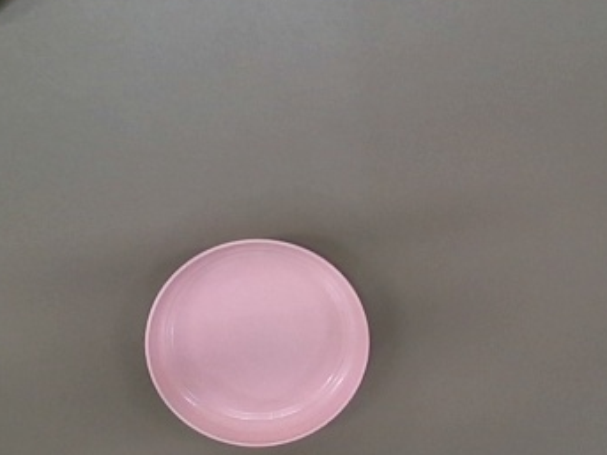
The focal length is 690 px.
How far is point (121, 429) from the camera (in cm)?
64.4
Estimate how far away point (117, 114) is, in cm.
56.6
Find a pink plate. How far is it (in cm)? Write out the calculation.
Pixel: (255, 344)
Opposite edges: (145, 342), (368, 342)
Span in the image = 368 − 145 = 223 px
Physical span ≈ 19.7 cm
Depth = focal length × physical span / span in the image = 690 × 19.7 / 223 = 61.0 cm
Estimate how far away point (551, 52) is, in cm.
58.4
